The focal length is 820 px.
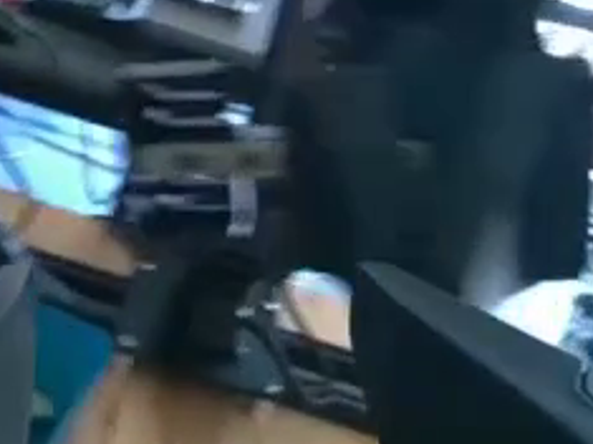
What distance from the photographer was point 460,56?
20.5cm

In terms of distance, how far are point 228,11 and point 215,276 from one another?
0.557m

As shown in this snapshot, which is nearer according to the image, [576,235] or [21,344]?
[21,344]

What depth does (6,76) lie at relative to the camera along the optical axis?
0.852 m

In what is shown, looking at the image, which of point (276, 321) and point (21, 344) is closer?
point (21, 344)

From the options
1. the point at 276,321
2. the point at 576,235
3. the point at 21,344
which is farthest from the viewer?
the point at 276,321

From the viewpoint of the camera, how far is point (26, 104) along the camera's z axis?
0.867 metres

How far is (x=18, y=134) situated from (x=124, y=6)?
0.289 m

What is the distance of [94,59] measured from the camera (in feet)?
3.039

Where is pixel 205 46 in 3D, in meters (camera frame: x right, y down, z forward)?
(-0.106, -0.203, 0.935)

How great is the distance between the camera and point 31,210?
703 millimetres

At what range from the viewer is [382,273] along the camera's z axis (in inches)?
4.19

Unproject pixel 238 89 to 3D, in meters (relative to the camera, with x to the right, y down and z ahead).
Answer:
(-0.018, -0.040, 0.247)

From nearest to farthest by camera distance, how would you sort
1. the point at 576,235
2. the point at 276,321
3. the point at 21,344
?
the point at 21,344 < the point at 576,235 < the point at 276,321

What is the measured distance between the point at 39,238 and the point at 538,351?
63.0 centimetres

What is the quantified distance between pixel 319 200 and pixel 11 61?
0.742 metres

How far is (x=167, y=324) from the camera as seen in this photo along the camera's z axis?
1.946 feet

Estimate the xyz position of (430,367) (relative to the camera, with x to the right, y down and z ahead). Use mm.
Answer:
(13, 15, 91)

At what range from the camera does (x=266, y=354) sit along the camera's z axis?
62.2 centimetres

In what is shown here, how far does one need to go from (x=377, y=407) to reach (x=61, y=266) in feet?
1.871

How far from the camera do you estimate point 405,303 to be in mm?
96

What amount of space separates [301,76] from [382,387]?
0.128m
